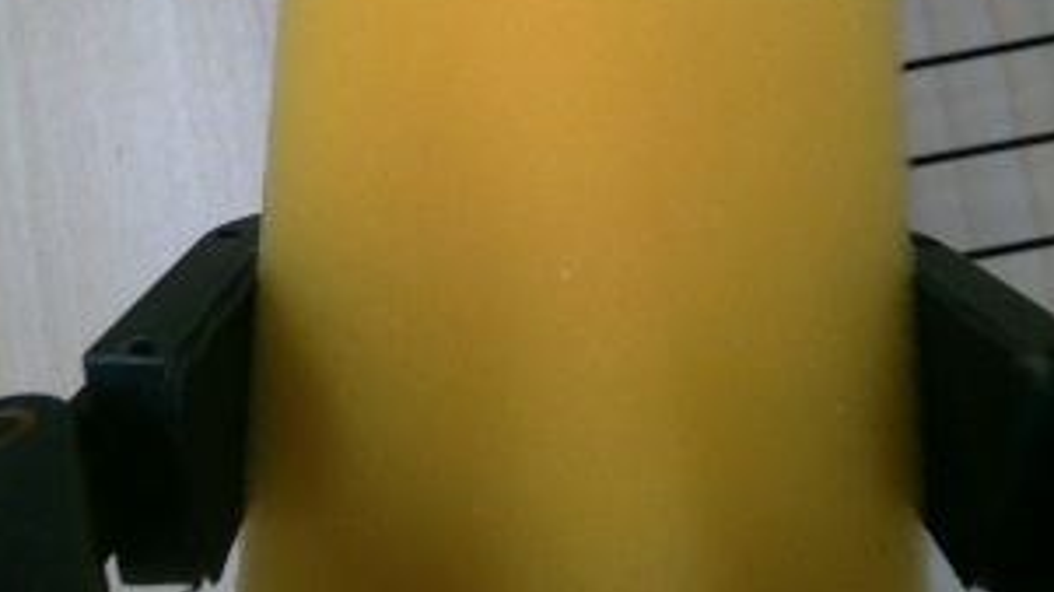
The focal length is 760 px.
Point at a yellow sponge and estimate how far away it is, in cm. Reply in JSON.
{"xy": [583, 352], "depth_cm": 7.6}
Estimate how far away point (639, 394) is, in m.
0.076
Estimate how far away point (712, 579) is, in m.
0.075
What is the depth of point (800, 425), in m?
0.076
